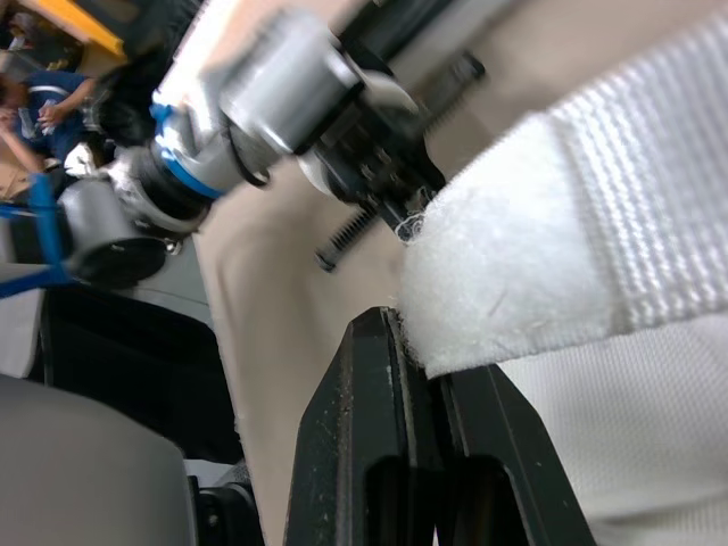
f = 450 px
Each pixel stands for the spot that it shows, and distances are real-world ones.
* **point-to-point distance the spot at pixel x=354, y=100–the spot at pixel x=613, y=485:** 17.6 cm.
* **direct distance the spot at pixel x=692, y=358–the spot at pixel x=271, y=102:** 17.2 cm.
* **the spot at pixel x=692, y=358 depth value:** 14.8 cm.
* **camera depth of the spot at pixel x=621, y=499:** 15.2 cm.
